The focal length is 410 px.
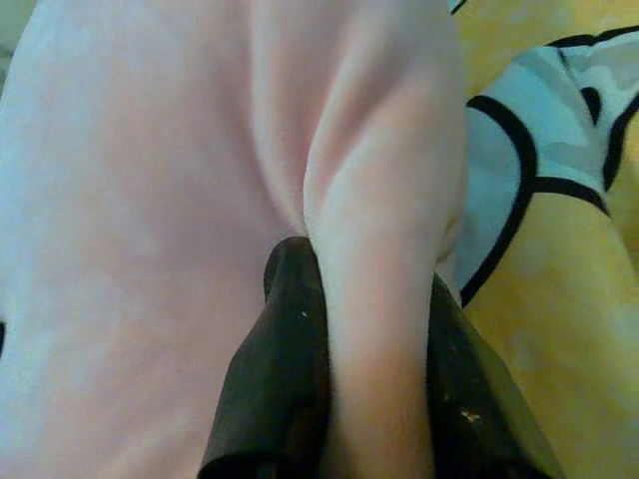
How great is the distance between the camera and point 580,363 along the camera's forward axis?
0.12m

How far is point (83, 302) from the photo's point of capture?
4.07 inches

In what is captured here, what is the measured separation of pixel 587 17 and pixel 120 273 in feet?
0.69

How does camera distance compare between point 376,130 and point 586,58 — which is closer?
point 376,130

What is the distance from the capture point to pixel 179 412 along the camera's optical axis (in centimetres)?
9.1

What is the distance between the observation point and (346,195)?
7.5cm

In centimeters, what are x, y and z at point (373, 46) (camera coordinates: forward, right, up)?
(8.5, 1.2, 4.0)

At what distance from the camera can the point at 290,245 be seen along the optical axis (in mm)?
82

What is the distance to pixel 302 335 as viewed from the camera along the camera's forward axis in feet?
0.20

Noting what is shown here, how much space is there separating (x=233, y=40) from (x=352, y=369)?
8.2cm

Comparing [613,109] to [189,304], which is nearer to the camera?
[189,304]

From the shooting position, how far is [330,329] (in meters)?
0.06

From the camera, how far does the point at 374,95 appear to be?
83 mm

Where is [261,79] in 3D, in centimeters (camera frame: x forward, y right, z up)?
(9.8, -1.3, 3.8)

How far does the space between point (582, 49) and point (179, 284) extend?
18.3 cm

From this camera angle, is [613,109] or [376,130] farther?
[613,109]

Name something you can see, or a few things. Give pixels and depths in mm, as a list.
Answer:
- pillow [379,300]: 63 mm

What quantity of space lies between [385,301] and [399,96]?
0.04 metres
